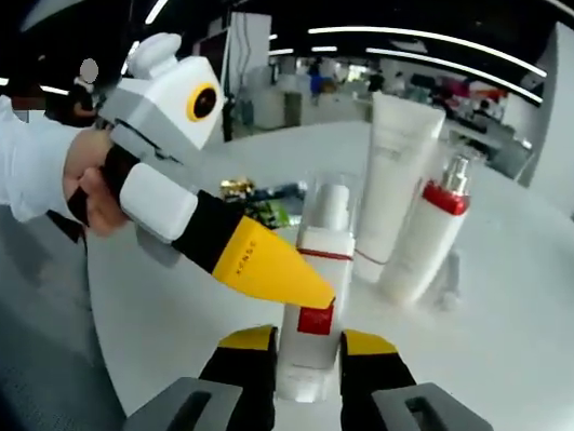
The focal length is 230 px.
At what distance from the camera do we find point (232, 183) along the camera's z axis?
0.426 m

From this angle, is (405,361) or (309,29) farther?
(309,29)

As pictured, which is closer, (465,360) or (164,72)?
(164,72)

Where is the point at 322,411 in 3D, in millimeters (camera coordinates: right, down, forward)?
(22, 146, 123)

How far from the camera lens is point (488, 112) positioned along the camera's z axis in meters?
2.466

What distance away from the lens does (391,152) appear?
0.541ft

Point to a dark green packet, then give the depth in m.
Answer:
(263,197), 0.377 m

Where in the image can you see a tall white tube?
[398,175]

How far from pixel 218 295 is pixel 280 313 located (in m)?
0.067

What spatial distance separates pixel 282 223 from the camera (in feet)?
1.048

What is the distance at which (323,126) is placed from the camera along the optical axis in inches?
35.03

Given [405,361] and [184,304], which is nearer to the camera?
[405,361]

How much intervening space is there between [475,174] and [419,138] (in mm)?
672

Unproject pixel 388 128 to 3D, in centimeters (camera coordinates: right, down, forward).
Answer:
(7.9, -7.1, 16.0)

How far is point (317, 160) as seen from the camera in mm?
538

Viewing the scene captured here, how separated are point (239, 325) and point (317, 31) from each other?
489.7cm

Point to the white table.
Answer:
(511, 353)

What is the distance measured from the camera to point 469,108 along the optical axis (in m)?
2.595

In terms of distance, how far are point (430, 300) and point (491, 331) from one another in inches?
3.60

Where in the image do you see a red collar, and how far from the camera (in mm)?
(446, 200), 137 mm

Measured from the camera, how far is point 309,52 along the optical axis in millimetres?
3683
